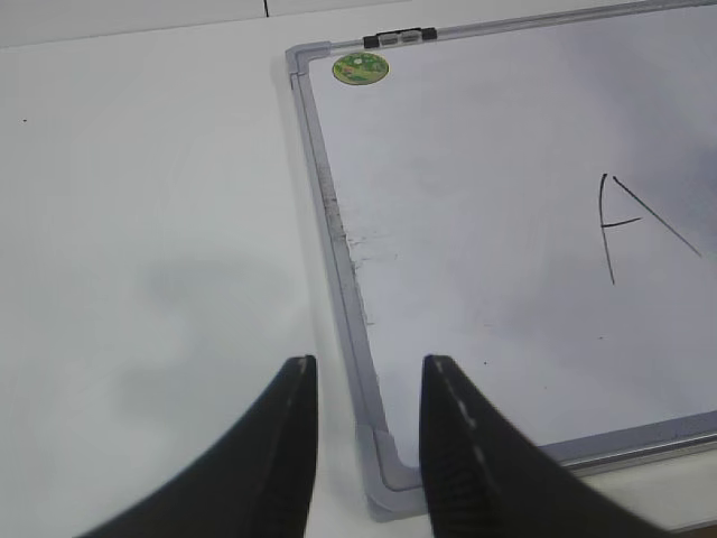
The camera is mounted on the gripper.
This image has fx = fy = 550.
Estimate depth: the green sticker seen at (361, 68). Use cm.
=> Close to 53.2 cm.
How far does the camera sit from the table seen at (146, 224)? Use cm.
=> It's 42.1 cm away.
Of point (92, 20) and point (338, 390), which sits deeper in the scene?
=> Point (92, 20), I'd say.
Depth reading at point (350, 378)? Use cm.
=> It's 32.8 cm away.
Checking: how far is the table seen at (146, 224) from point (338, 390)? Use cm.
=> Best guess: 20.4 cm.
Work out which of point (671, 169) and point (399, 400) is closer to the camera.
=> Point (399, 400) sits closer.
